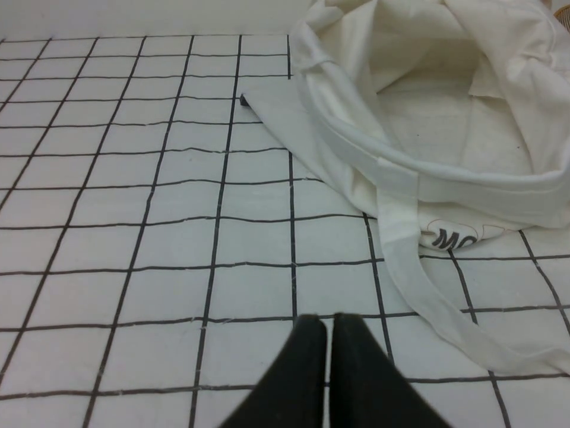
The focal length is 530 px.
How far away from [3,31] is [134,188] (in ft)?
0.952

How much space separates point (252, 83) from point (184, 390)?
0.952 ft

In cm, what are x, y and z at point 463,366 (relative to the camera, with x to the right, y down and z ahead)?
(8.7, 7.4, 25.6)

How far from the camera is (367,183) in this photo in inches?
12.85

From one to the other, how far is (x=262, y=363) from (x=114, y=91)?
29.7cm

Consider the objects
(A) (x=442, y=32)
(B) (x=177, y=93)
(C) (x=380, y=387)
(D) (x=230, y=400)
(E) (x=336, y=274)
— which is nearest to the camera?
(C) (x=380, y=387)

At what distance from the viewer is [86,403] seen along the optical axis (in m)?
0.251

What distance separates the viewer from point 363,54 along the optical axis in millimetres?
349

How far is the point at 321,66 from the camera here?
0.316 meters

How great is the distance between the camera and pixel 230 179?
370mm

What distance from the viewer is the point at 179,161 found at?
38.7 cm

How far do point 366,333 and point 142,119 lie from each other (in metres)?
0.362

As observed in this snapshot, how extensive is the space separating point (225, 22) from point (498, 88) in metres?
0.276

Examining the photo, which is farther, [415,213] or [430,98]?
[430,98]

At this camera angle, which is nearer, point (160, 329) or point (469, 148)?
point (160, 329)

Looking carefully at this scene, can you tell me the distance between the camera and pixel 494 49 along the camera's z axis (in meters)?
0.353

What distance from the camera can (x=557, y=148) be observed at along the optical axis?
0.304 m

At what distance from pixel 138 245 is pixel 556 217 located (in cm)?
24.7

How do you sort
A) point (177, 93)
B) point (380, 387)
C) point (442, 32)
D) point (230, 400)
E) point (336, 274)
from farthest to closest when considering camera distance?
point (177, 93)
point (442, 32)
point (336, 274)
point (230, 400)
point (380, 387)

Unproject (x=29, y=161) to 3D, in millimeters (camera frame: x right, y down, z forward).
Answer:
(-179, -37, 392)

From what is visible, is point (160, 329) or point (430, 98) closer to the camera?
point (160, 329)

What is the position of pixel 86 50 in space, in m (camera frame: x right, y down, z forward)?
(-0.186, -0.153, 0.520)

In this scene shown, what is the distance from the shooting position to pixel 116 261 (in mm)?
317
